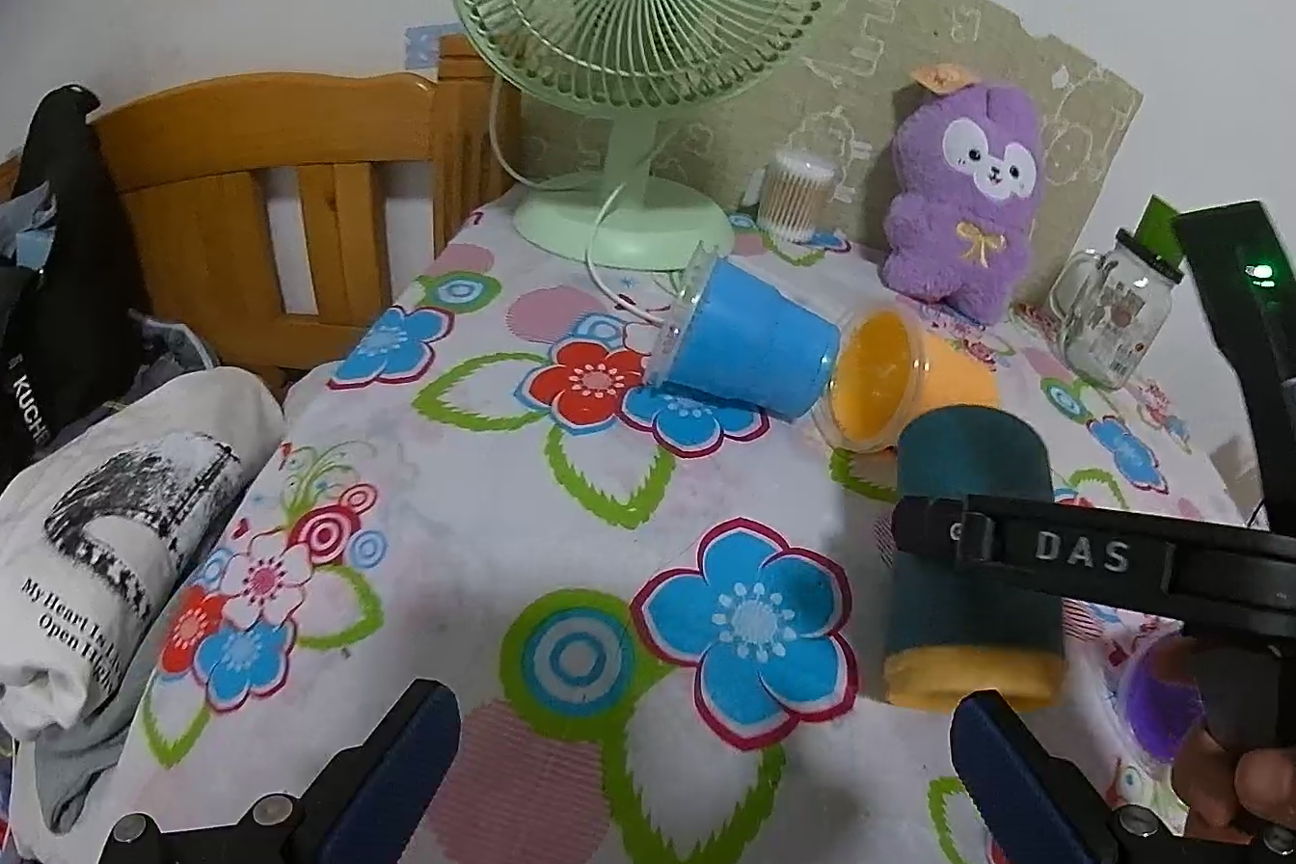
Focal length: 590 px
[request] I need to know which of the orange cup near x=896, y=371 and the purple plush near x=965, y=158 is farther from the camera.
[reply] The purple plush
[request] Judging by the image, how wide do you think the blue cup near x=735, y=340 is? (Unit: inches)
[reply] Roughly 3 inches
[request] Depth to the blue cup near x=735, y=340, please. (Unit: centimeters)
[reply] Roughly 26 centimeters
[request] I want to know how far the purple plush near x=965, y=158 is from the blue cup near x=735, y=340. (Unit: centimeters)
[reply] Roughly 31 centimeters
